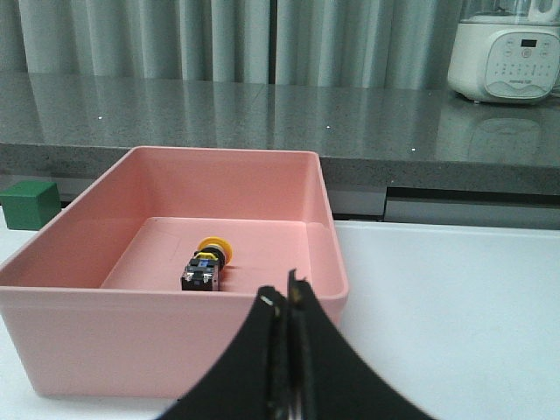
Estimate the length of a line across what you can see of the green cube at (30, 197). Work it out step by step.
True size: about 6.5 cm
Edge pixels: (30, 180), (30, 229)
Apparent size = 229 - 180 = 49 px
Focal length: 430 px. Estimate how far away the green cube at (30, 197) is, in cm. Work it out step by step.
Depth = focal length * true size / apparent size = 430 * 6.5 / 49 = 57.0 cm
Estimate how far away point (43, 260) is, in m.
0.34
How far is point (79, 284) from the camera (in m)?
0.40
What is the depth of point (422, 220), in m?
0.61
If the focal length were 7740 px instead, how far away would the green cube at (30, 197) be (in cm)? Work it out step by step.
Depth = focal length * true size / apparent size = 7740 * 6.5 / 49 = 1026.7 cm
